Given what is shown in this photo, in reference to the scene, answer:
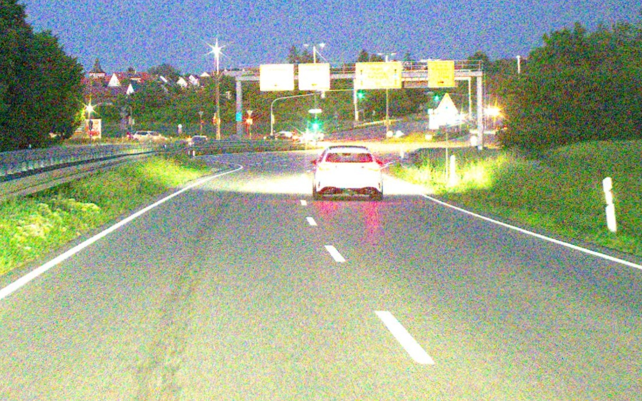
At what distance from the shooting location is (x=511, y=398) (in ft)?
39.5

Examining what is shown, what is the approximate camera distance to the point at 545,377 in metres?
13.2

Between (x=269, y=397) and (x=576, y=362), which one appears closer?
(x=269, y=397)

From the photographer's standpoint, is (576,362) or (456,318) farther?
(456,318)

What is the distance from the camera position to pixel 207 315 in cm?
1746

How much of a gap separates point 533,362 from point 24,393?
3837mm

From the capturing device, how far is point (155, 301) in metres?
18.9

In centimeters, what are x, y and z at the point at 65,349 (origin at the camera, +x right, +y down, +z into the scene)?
(-184, 107, 1454)

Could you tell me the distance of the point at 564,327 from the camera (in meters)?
16.7

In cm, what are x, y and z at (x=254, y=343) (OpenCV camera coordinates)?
(-50, 106, 1507)

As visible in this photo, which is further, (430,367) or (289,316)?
(289,316)

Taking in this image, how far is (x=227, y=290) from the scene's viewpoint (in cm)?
2003

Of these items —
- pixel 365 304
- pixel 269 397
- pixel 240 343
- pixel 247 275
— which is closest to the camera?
pixel 269 397

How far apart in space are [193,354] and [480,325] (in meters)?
3.35

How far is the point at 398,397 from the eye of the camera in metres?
12.0

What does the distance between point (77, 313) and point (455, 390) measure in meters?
5.80

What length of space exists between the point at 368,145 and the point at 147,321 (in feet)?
119

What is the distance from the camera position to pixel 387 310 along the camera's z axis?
59.3ft

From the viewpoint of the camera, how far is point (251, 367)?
13442 millimetres

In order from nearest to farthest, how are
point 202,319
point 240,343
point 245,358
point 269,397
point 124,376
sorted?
1. point 269,397
2. point 124,376
3. point 245,358
4. point 240,343
5. point 202,319

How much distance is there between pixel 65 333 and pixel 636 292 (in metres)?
7.04

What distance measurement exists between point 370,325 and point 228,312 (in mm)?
1685

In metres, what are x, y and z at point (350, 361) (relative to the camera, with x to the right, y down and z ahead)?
(0.20, 1.09, 13.89)
